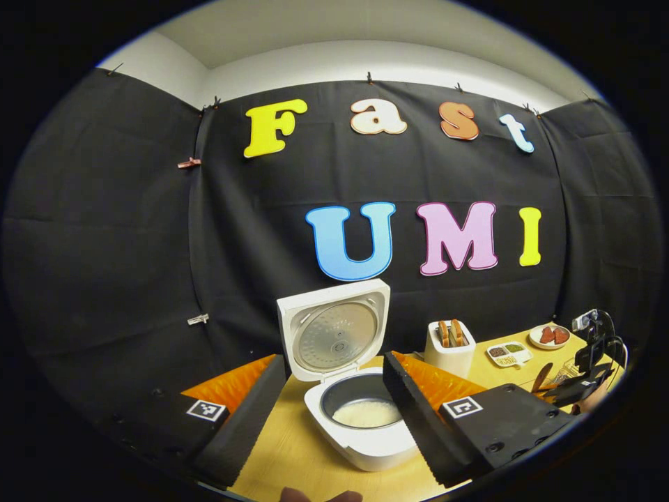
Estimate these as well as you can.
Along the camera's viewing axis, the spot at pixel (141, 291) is 525 mm out.
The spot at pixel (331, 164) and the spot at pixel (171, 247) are 719 mm apart.
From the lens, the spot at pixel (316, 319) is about 397 mm away.
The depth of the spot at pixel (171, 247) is 691 mm.
